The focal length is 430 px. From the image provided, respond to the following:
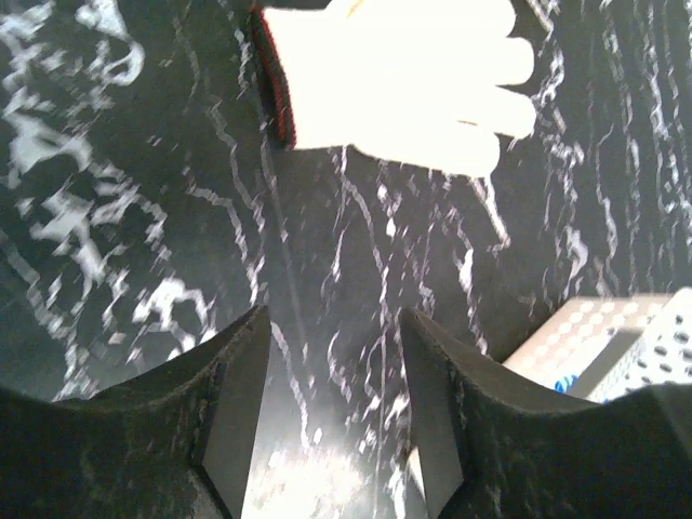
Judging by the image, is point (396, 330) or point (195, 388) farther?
point (396, 330)

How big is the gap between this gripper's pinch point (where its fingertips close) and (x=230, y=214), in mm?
95

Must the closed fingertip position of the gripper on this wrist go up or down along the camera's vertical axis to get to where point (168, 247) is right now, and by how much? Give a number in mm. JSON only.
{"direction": "up", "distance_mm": 26}

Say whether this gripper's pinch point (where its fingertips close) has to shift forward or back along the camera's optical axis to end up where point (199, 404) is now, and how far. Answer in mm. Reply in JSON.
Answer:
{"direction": "back", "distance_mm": 74}

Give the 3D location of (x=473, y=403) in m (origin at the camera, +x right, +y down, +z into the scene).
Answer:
(0.022, 0.023, 0.070)

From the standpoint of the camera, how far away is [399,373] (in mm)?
263

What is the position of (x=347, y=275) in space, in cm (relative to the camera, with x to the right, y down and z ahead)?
(0.6, 0.7, 24.6)

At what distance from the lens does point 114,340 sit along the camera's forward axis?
0.189 metres

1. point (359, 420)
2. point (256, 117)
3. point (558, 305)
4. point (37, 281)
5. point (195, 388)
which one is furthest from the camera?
point (558, 305)

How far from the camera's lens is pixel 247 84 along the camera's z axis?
21.9cm

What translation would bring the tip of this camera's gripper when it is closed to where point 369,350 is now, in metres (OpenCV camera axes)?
(0.019, 0.033, 0.103)

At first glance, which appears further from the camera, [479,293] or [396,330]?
[479,293]

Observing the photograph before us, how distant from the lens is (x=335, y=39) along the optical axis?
0.234m

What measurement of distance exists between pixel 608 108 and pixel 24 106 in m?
0.427

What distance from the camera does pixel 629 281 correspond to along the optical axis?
385mm

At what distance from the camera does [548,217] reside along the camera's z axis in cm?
33.2

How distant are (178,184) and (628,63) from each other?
0.422 meters

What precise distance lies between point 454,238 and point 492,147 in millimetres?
69

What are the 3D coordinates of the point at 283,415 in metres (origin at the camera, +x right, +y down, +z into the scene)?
(-0.029, 0.082, 0.227)

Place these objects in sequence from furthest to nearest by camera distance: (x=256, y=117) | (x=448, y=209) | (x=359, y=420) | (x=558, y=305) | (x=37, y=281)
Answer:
(x=558, y=305), (x=448, y=209), (x=359, y=420), (x=256, y=117), (x=37, y=281)

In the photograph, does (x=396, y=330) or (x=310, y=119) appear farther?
(x=396, y=330)

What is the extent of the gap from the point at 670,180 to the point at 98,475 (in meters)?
0.534

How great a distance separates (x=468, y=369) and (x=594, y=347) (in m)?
0.216

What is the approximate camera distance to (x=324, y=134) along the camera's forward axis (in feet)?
0.760

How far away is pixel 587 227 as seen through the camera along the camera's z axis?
1.170ft

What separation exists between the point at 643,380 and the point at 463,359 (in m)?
0.319

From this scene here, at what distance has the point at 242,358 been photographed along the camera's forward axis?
10.5 centimetres
